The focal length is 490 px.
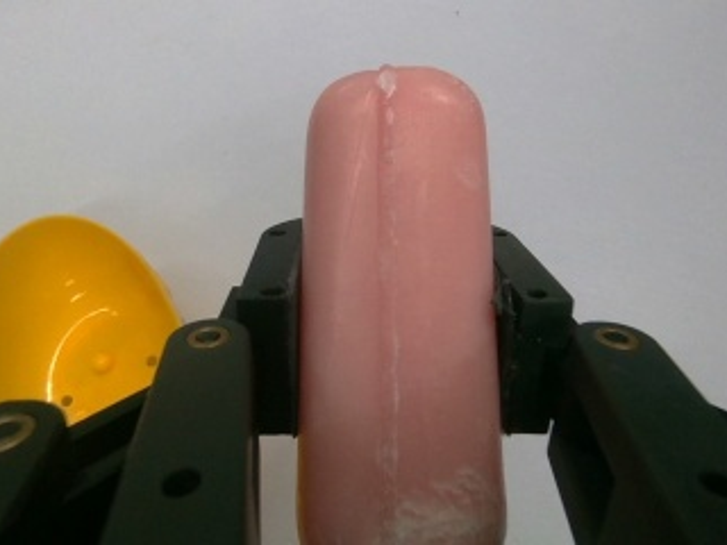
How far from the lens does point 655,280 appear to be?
239 millimetres

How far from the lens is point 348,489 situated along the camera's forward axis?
0.074 meters

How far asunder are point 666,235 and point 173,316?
0.769ft

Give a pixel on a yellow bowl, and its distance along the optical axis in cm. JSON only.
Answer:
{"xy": [57, 316], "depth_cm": 17.3}

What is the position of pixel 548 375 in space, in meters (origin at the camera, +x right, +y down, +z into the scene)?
(0.031, 0.017, 0.082)

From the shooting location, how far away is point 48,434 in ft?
0.187

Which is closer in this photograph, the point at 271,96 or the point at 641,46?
the point at 271,96

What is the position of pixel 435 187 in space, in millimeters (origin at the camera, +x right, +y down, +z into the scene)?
(12, -14, 84)

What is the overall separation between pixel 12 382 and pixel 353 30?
0.244 metres

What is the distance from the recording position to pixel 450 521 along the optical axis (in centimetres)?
7.1

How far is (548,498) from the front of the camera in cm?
19.8

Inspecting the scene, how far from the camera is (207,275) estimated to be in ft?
0.720

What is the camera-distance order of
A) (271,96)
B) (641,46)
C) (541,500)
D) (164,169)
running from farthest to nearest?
(641,46)
(271,96)
(164,169)
(541,500)

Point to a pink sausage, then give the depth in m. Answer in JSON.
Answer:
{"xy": [398, 307], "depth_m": 0.079}

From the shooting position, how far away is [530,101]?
0.900 ft

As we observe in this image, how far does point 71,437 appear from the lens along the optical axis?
6.6cm

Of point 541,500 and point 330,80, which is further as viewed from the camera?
point 330,80

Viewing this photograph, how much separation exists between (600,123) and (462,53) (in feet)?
0.285
